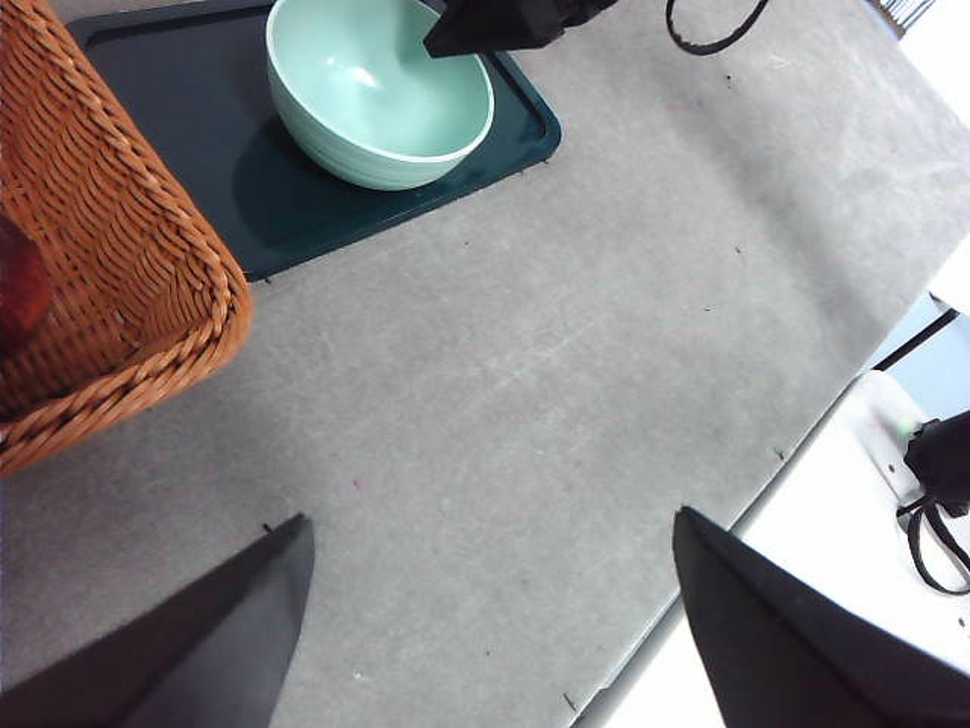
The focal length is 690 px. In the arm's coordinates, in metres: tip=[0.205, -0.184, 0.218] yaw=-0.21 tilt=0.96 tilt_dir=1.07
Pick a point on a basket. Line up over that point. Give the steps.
Basket: at (105, 229)
Going straight down, the gripper lands at: (315, 674)
Gap right in the picture ≈ -0.114 m
Gap up in the picture ≈ 0.158 m
Picture right, in the arm's axes = (cos(yaw), sin(yaw)) = (cos(-0.21), sin(-0.21)) = (0.978, -0.208)
Picture up, in the arm's axes = (-sin(yaw), cos(yaw)) = (0.208, 0.978)
Move = gap right * picture right + gap up * picture up = -0.114 * (0.978, -0.208) + 0.158 * (0.208, 0.978) = (-0.079, 0.178) m
New position = tip + move = (0.205, -0.184) + (-0.079, 0.178) = (0.126, -0.006) m
Distance to move = sqrt((-0.079)^2 + 0.178^2) = 0.195 m
Lined up before the move (within 0.02 m)? 0.195 >= 0.02, so no
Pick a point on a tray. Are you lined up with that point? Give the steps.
Tray: at (523, 128)
Going straight down, the gripper lands at: (315, 674)
Gap right in the picture ≈ 0.091 m
Gap up in the picture ≈ 0.342 m
Picture right, in the arm's axes = (cos(yaw), sin(yaw)) = (cos(-0.21), sin(-0.21)) = (0.978, -0.208)
Picture up, in the arm's axes = (-sin(yaw), cos(yaw)) = (0.208, 0.978)
Move = gap right * picture right + gap up * picture up = 0.091 * (0.978, -0.208) + 0.342 * (0.208, 0.978) = (0.160, 0.316) m
New position = tip + move = (0.205, -0.184) + (0.160, 0.316) = (0.365, 0.132) m
Distance to move = sqrt(0.160^2 + 0.316^2) = 0.354 m
Lined up (within 0.02 m)? 0.354 >= 0.02, so no
